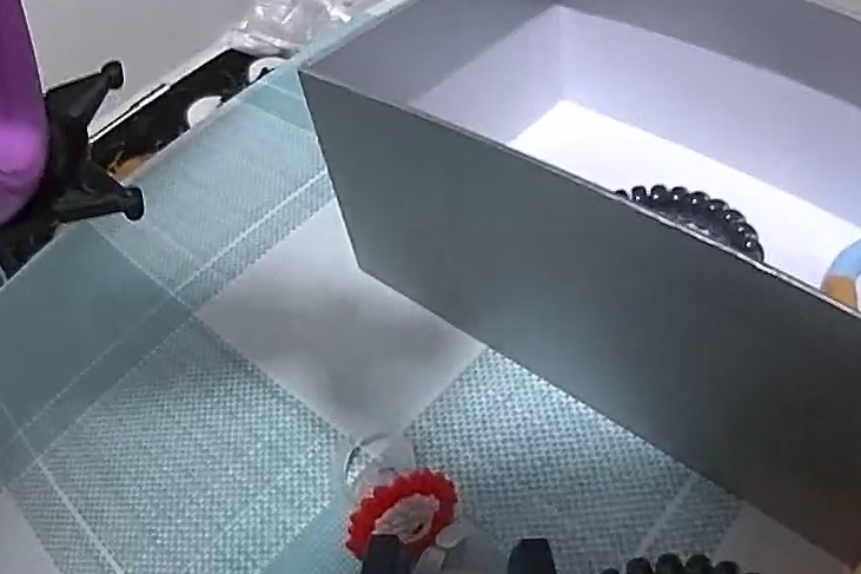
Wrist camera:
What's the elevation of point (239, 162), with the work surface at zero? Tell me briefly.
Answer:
Its height is 0.0 cm.
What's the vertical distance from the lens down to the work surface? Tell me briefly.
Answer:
It's 13.7 cm up.
